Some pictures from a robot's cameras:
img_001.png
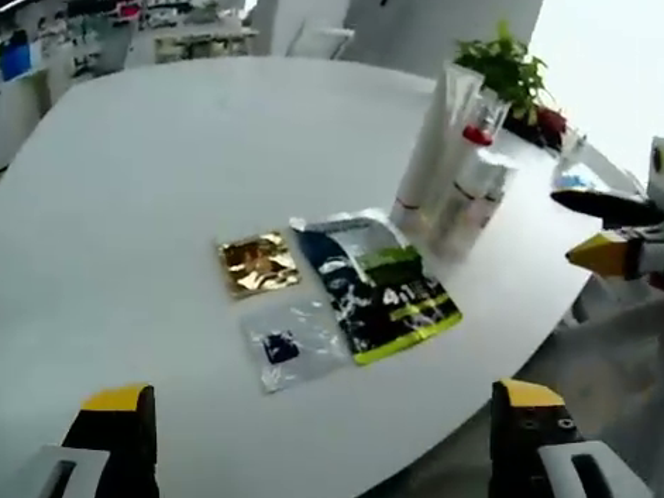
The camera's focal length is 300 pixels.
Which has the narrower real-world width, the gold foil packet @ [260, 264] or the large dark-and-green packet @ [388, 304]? The gold foil packet.
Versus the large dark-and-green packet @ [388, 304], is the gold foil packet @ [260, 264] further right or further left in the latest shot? Left.
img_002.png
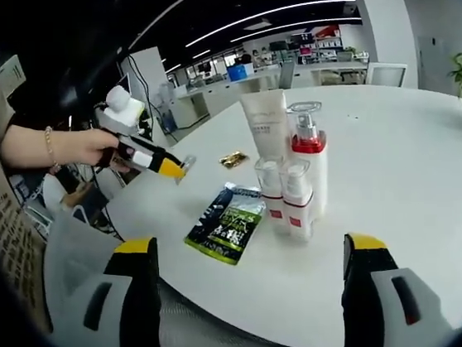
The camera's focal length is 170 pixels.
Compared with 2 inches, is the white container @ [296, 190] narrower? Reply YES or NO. YES.
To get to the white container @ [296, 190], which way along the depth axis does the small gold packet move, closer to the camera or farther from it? Closer.
